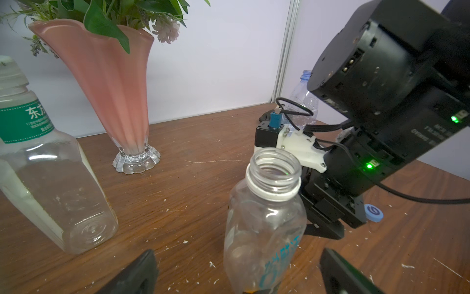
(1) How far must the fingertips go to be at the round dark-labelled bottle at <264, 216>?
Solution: 0.037 meters
